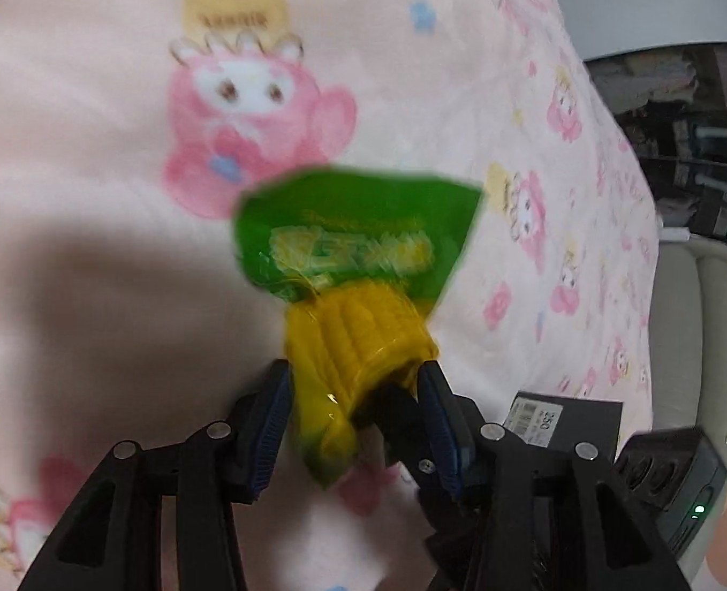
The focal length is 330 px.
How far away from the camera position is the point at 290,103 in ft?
0.316

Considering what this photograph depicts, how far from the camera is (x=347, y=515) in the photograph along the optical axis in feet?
0.377

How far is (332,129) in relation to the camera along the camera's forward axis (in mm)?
109

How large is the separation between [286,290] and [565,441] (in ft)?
0.746

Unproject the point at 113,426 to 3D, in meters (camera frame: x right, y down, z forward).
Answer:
(-0.071, 0.038, 0.068)

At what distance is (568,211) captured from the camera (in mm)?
290

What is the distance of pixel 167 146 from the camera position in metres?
0.072

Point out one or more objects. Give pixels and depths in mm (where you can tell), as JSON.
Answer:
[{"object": "barcode label", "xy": [534, 421], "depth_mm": 222}, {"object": "pink cartoon-print blanket", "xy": [88, 123]}, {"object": "sweet corn packet", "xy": [356, 279], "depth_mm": 113}]

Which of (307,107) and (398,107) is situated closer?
(307,107)

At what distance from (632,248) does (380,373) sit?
82.6 cm

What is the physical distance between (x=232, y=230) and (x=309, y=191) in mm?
28

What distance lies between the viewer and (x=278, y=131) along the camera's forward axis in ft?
0.312

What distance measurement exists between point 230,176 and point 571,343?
362 millimetres

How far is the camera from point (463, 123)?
0.160 meters

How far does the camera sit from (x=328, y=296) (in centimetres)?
10.8

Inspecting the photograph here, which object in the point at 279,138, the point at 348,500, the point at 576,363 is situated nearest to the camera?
the point at 279,138

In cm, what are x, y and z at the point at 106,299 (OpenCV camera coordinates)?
(-6.6, 0.2, 6.6)

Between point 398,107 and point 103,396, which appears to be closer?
point 103,396
